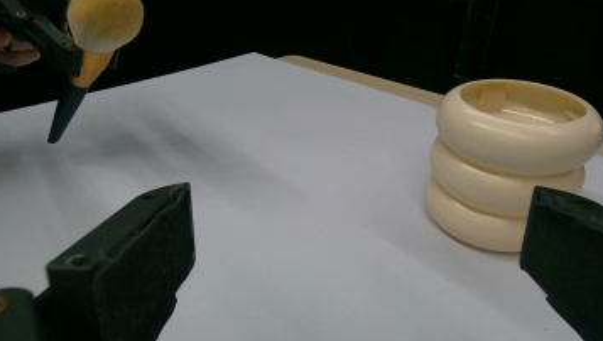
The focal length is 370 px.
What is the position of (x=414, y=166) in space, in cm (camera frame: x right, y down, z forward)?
(11.0, -0.4, 35.2)

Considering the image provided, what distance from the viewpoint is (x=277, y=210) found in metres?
0.307

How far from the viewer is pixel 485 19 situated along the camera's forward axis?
1628mm

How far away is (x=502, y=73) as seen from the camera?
1610 mm

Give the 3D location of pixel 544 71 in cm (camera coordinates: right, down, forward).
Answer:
(96.5, -39.3, 139.9)

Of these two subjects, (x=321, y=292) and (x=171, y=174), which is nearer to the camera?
(x=321, y=292)

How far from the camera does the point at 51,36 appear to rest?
269 mm

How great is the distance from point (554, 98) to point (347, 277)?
19.5 cm

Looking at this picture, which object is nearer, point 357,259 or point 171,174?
point 357,259

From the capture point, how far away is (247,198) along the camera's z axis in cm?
32.3

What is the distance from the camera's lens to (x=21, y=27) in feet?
0.888

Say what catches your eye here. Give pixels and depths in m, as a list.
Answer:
- brush [97, 19]: 0.246 m
- ringed holder [512, 162]: 0.211 m

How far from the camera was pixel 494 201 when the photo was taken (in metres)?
0.227

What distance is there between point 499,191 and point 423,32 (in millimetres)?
1320

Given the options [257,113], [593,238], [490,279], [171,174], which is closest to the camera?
[593,238]

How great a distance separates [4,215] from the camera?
0.322 meters

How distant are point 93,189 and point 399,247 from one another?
278 millimetres
